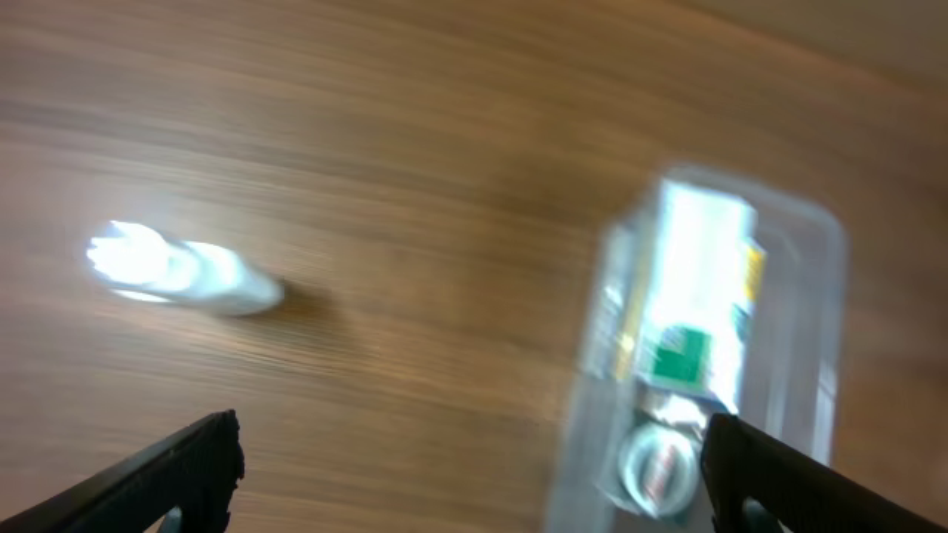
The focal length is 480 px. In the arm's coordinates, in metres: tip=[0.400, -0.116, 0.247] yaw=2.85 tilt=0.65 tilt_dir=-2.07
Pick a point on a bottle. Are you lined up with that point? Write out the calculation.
Bottle: at (159, 268)
Spot straight below the gripper: (415, 377)
Offset right in the picture ≈ -0.123 m
Offset up in the picture ≈ 0.053 m
Picture right, in the arm's axes = (cos(yaw), sin(yaw)) = (cos(2.85), sin(2.85)) = (-0.958, 0.287)
Picture up, in the arm's axes = (-sin(yaw), cos(yaw)) = (-0.287, -0.958)
Move = offset right × picture right + offset up × picture up = -0.123 × (-0.958, 0.287) + 0.053 × (-0.287, -0.958) = (0.103, -0.086) m
New position = tip + move = (0.400, -0.116) + (0.103, -0.086) = (0.503, -0.202) m
Length of the move = √(0.103² + (-0.086)²) = 0.134 m
Lined up (within 0.02 m)? 0.134 ≥ 0.02, so no
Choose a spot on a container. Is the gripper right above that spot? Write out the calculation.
Container: at (788, 378)
Spot straight below the gripper: (415, 377)
Offset right in the picture ≈ 0.305 m
Offset up in the picture ≈ 0.001 m
Picture right, in the arm's axes = (cos(yaw), sin(yaw)) = (cos(2.85), sin(2.85)) = (-0.958, 0.287)
Picture up, in the arm's axes = (-sin(yaw), cos(yaw)) = (-0.287, -0.958)
Move = offset right × picture right + offset up × picture up = 0.305 × (-0.958, 0.287) + 0.001 × (-0.287, -0.958) = (-0.292, 0.087) m
New position = tip + move = (0.400, -0.116) + (-0.292, 0.087) = (0.108, -0.029) m
Length of the move = √((-0.292)² + 0.087²) = 0.305 m
Lined up (within 0.02 m)? 0.305 ≥ 0.02, so no
